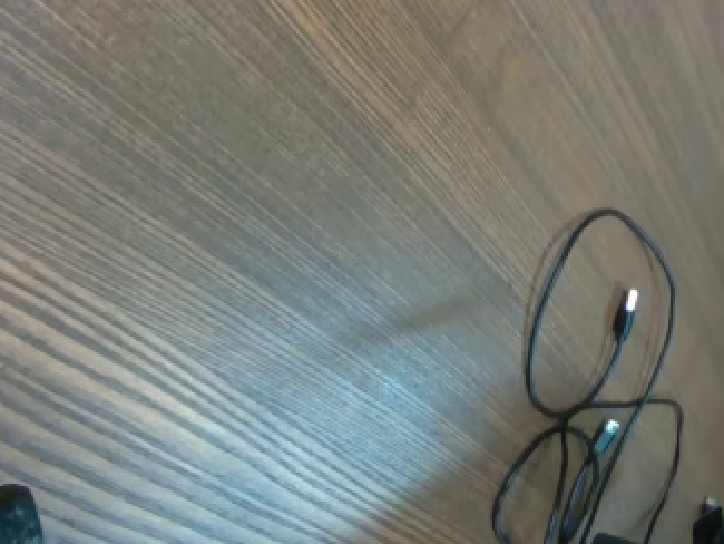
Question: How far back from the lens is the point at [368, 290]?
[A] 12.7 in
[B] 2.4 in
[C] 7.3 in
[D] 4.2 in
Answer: A

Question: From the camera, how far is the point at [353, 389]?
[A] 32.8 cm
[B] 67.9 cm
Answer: A

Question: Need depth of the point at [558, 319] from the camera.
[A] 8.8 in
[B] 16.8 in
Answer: B

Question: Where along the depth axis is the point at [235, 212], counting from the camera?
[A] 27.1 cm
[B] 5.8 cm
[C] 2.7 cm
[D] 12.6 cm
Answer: A

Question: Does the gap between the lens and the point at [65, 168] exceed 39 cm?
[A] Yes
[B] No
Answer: B

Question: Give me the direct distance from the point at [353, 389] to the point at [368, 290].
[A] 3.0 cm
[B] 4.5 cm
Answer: B

